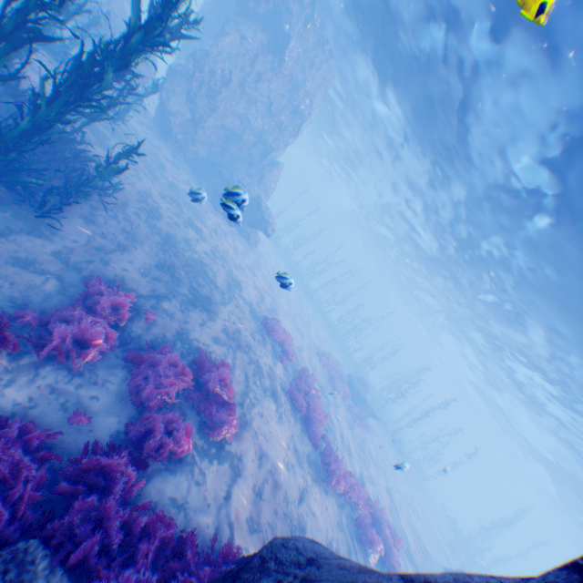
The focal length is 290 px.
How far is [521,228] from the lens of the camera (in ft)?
43.8

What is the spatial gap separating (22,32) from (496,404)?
4744cm

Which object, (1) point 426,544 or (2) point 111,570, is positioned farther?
(1) point 426,544

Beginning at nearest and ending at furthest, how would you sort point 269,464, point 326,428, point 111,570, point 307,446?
point 111,570
point 269,464
point 307,446
point 326,428

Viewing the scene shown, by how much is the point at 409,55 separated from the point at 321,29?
9605 millimetres

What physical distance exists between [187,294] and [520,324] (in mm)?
20373

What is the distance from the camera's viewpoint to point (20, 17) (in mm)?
4965

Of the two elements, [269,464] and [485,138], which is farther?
[485,138]

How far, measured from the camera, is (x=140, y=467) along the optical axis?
519 cm

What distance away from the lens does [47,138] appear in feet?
26.5

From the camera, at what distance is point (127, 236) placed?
9.66m

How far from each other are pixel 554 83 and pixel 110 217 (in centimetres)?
1403

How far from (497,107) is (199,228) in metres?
13.5

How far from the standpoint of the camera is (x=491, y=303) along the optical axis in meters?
20.8

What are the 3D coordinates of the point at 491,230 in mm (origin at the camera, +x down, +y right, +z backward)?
(-3244, 10707, -15609)

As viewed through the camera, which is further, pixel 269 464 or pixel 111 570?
pixel 269 464

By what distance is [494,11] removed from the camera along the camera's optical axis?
8.81 meters

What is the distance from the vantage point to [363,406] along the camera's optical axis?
24719mm

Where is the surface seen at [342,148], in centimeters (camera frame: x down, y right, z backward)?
(-1551, 556, -3152)

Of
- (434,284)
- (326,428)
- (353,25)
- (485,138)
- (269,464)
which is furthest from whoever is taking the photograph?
(434,284)

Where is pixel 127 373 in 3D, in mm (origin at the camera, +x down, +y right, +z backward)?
(1905, -3843, -6812)

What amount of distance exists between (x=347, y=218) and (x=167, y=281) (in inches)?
1989

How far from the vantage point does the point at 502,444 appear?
158 ft
